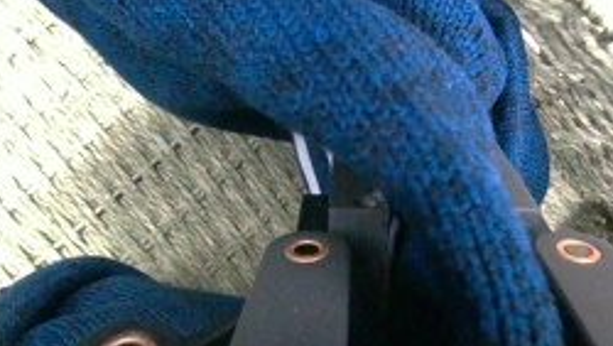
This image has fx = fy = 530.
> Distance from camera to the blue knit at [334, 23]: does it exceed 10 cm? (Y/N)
N
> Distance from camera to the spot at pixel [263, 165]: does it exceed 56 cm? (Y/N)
N
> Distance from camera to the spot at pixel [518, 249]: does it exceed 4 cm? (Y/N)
Y
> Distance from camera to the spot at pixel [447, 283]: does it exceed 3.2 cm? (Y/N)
Y
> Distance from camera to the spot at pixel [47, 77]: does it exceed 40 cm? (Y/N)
N
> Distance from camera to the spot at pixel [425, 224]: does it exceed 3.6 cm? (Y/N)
Y
